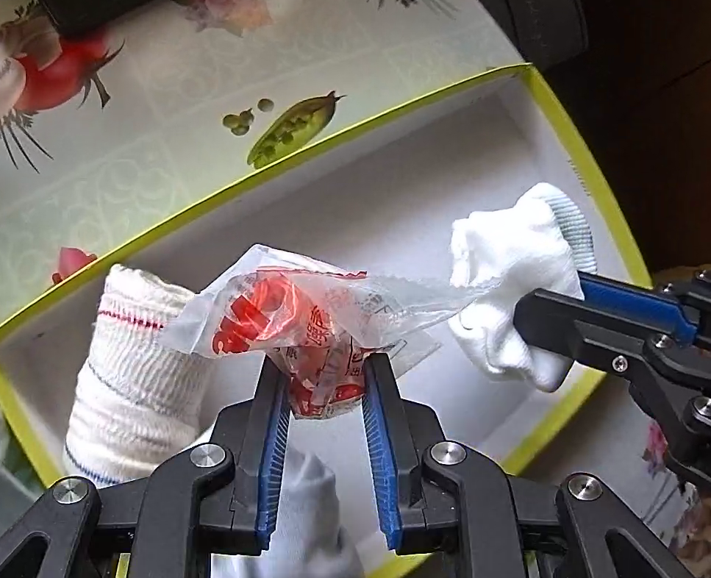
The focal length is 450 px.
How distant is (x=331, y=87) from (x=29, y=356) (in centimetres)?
18.2

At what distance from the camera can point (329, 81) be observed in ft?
0.68

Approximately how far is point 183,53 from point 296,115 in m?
0.06

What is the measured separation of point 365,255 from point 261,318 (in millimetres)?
95

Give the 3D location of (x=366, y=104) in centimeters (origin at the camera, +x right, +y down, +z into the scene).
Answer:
(0.6, -9.1, 21.1)

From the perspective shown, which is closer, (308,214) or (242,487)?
(242,487)

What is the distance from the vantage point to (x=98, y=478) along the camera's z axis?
0.376ft

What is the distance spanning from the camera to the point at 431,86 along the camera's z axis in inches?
8.94

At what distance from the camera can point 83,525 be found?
58 mm

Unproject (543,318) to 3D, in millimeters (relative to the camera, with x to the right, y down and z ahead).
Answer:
(59, 10, 134)

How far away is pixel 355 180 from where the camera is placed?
0.20 meters

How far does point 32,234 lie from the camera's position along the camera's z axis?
150 mm

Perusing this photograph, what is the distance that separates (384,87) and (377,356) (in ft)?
0.51

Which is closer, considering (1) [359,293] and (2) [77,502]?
(2) [77,502]

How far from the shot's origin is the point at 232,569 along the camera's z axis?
0.11 m

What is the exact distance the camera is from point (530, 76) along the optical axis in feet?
0.70

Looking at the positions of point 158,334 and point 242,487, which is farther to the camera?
point 158,334

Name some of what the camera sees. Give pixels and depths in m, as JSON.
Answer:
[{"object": "crinkled red-printed plastic packet", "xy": [295, 319], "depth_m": 0.107}, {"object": "yellow-rimmed tray", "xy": [576, 148], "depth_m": 0.219}]
